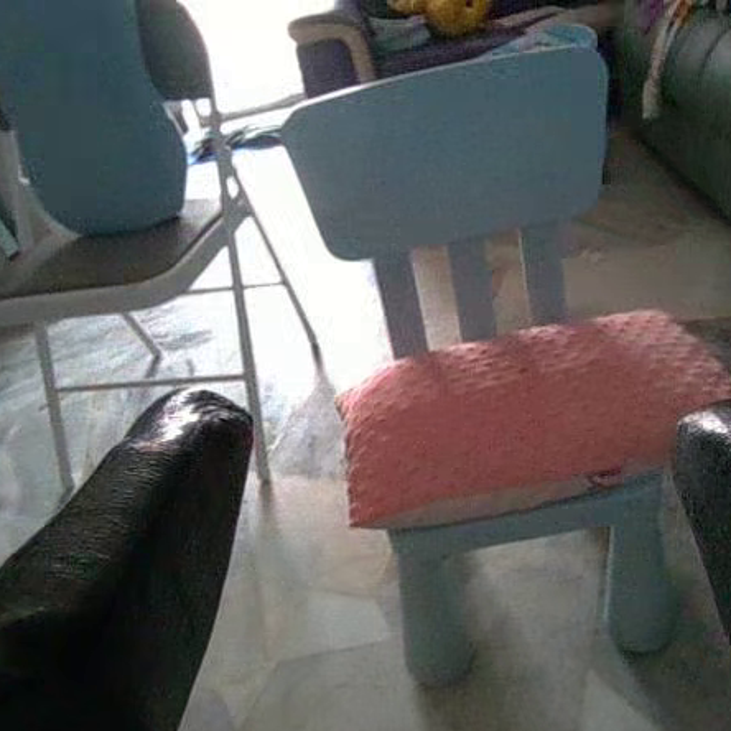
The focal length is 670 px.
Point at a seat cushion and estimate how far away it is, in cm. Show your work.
Location: (496, 427)
Edge pixels: (348, 459), (726, 373)
Size in pixels = sqrt((726 - 348)^2 + (459 - 373)^2) = 388 px
True size: about 38.6 cm
Depth = focal length * true size / size in pixels = 670 * 38.6 / 388 = 66.7 cm
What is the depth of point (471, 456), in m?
0.634
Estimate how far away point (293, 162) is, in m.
0.710
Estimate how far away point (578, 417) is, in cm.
64.6
